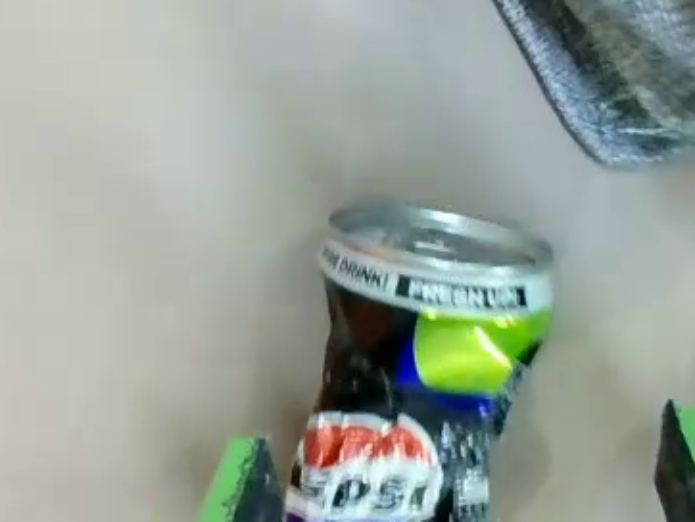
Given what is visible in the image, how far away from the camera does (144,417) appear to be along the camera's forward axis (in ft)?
0.670

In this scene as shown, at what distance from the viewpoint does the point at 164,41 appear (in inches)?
7.00

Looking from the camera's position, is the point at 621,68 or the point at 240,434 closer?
the point at 621,68

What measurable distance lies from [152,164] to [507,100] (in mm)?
98

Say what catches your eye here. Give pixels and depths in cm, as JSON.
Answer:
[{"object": "crushed can", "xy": [392, 476], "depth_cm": 16.2}]

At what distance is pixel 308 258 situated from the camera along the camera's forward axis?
0.191m

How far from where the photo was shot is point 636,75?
14.2 cm

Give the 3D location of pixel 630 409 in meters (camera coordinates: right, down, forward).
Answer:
(0.087, 0.046, 0.200)

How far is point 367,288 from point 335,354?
2.2 cm

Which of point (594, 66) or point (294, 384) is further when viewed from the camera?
point (294, 384)

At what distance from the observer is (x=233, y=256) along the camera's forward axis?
19.1cm

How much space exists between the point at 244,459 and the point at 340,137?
9.0 cm

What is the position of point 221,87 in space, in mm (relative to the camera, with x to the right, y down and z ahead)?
(-34, -46, 180)

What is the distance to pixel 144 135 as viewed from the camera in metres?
0.184

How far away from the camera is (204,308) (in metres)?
0.195

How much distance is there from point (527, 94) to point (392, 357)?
84 millimetres

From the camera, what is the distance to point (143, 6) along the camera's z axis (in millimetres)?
176

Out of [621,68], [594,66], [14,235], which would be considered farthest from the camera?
[14,235]
